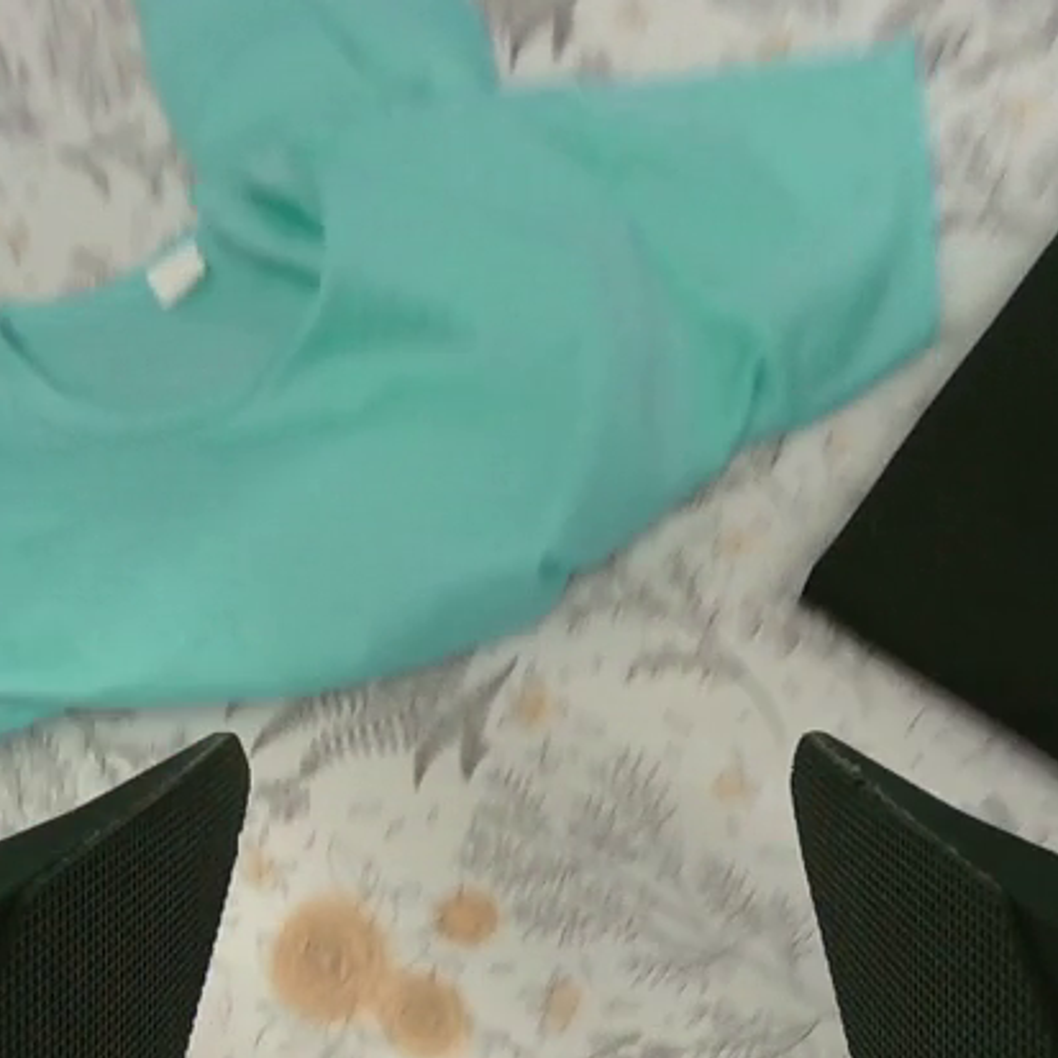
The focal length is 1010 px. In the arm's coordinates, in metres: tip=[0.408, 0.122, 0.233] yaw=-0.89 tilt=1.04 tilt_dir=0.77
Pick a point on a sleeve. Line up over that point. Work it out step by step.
Sleeve: at (244, 70)
Going straight down, the gripper lands at: (609, 776)
Error right in the picture ≈ -0.148 m
Error up in the picture ≈ 0.290 m
Picture right, in the arm's axes = (cos(yaw), sin(yaw)) = (cos(-0.89), sin(-0.89)) = (0.629, -0.777)
Picture up, in the arm's axes = (-sin(yaw), cos(yaw)) = (0.777, 0.629)
Move = error right × picture right + error up × picture up = -0.148 × (0.629, -0.777) + 0.290 × (0.777, 0.629) = (0.132, 0.297) m
Goal = tip + move = (0.408, 0.122) + (0.132, 0.297) = (0.540, 0.419) m
Distance to move = √(0.132² + 0.297²) = 0.325 m
Already lined up (within 0.02 m)? 0.325 ≥ 0.02, so no
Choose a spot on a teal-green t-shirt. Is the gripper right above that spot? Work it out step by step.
Teal-green t-shirt: at (482, 321)
Going straight down, the gripper lands at: (609, 776)
Error right in the picture ≈ -0.042 m
Error up in the picture ≈ 0.160 m
Picture right, in the arm's axes = (cos(yaw), sin(yaw)) = (cos(-0.89), sin(-0.89)) = (0.629, -0.777)
Picture up, in the arm's axes = (-sin(yaw), cos(yaw)) = (0.777, 0.629)
Move = error right × picture right + error up × picture up = -0.042 × (0.629, -0.777) + 0.160 × (0.777, 0.629) = (0.098, 0.133) m
Goal = tip + move = (0.408, 0.122) + (0.098, 0.133) = (0.506, 0.255) m
Distance to move = √(0.098² + 0.133²) = 0.165 m
Lined up (within 0.02 m)? 0.165 ≥ 0.02, so no
